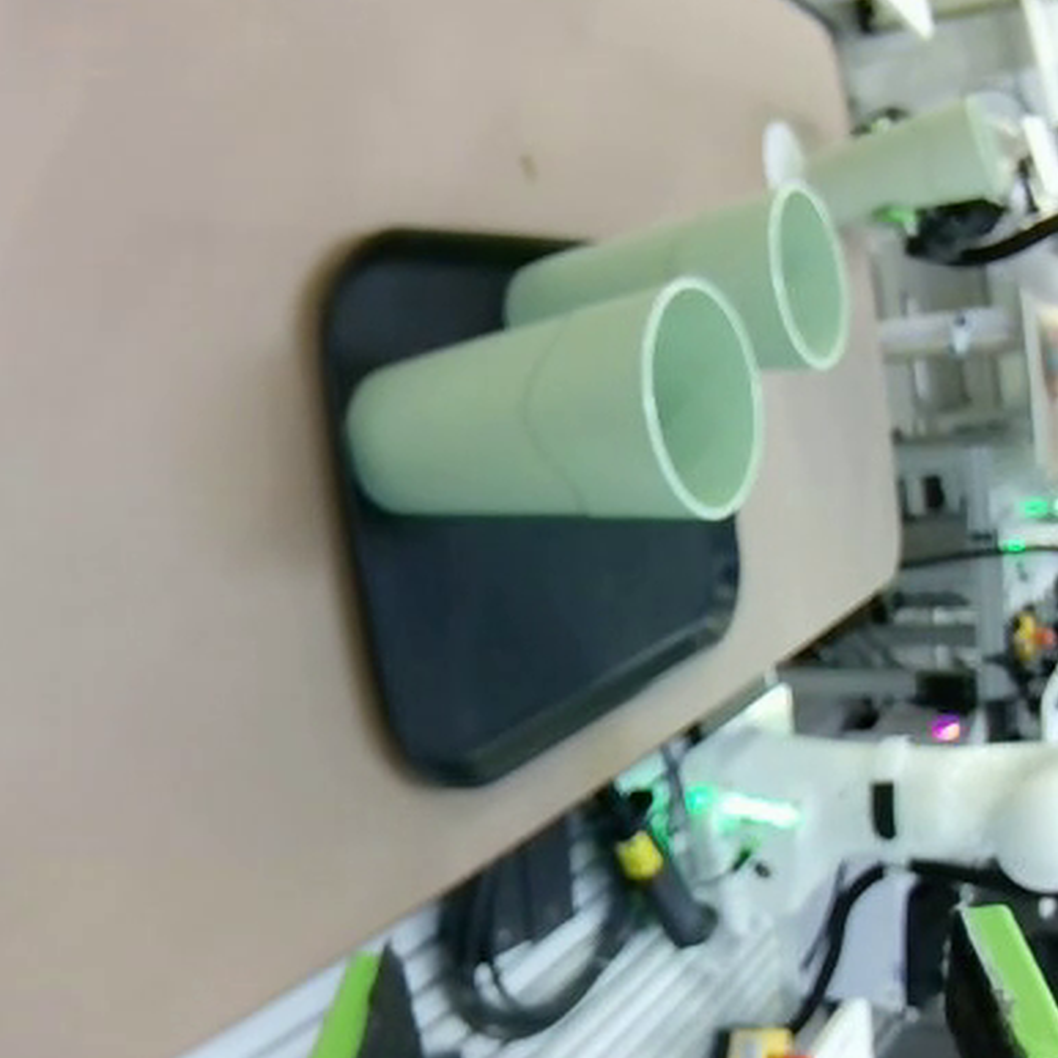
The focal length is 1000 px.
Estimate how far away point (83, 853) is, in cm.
30.9
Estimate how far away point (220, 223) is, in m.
0.359
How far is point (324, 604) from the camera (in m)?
0.406
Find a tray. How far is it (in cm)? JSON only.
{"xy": [527, 612], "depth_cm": 51.5}
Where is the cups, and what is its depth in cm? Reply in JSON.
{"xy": [557, 417], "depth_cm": 34.0}
